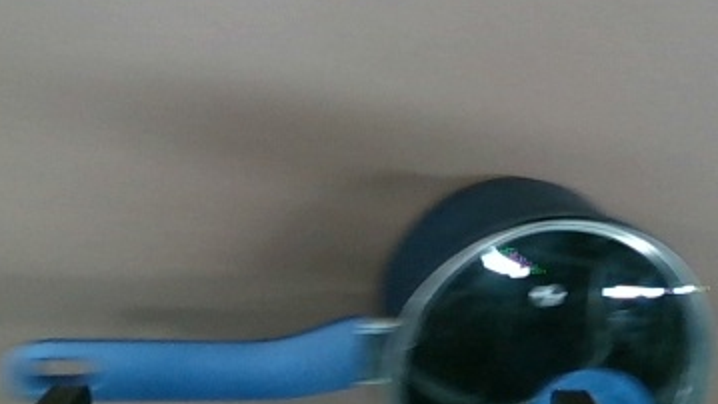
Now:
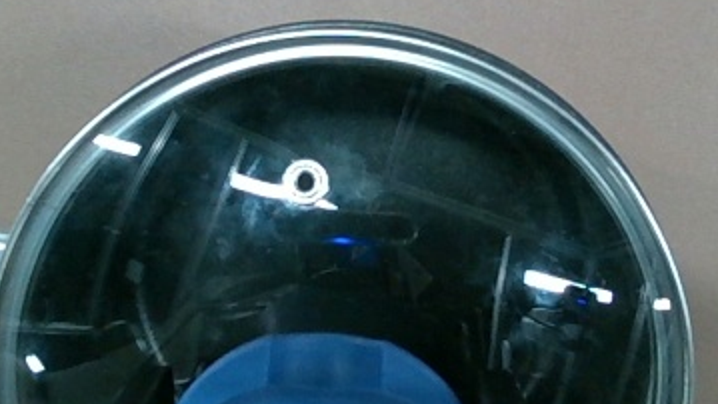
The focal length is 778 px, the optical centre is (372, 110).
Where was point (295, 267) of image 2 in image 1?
[534, 329]
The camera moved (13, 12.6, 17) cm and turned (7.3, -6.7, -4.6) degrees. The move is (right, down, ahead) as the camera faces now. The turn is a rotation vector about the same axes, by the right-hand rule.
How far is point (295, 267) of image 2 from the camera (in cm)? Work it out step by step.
Match in image 1: (534, 329)
Lens distortion: small
Corrected for the turn = (534, 329) rotated by (-7.3, 6.7, 4.6) degrees = (618, 467)
Disparity in x = 618 - 295 = 323 px
Pixels from centre = 618 - 372 = 246 px
Depth = (focal length * move right - pixels from centre * move ahead) / disparity = (778 * 13 - 246 * 17) / 323 = (10114 - 4182) / 323 = 5932 / 323 = 18.4 cm
